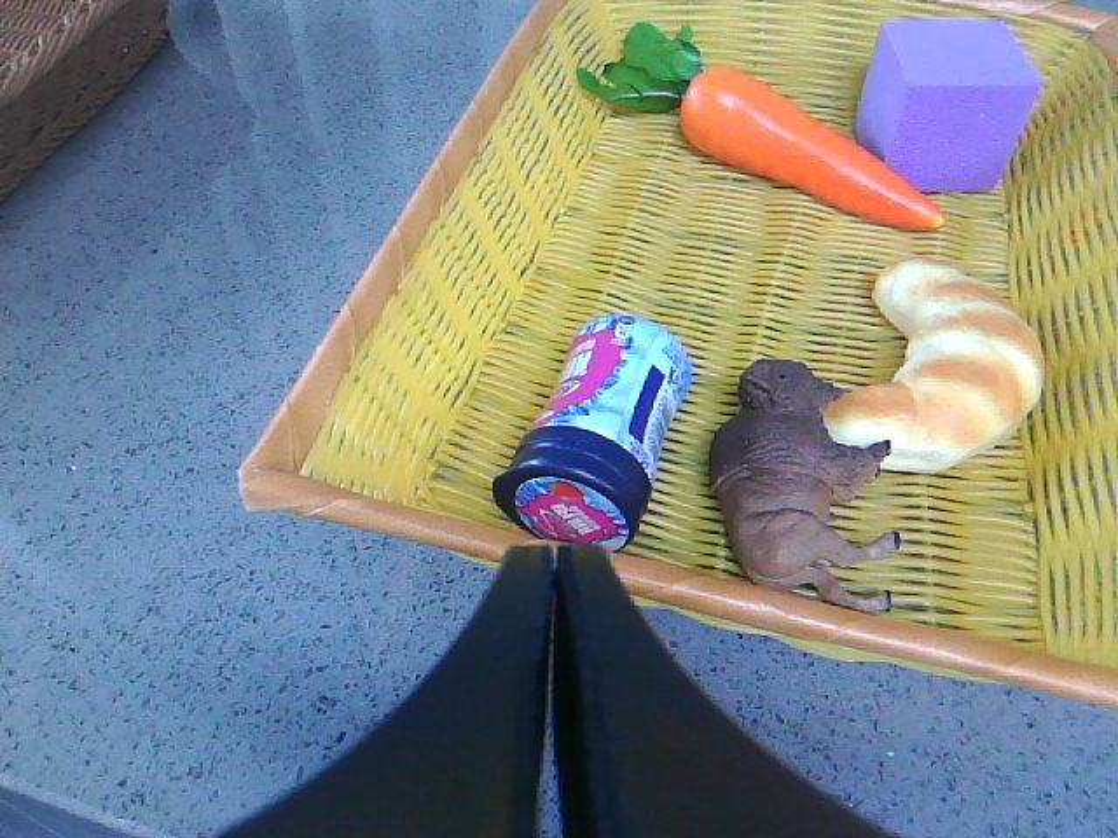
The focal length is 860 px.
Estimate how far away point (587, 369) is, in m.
0.301
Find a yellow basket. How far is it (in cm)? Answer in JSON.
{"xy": [402, 261], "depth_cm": 30.8}
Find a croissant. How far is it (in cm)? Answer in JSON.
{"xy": [945, 370], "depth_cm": 31.4}
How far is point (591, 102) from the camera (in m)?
0.456
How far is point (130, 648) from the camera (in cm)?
29.4
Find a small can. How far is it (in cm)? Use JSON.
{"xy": [598, 432], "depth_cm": 27.7}
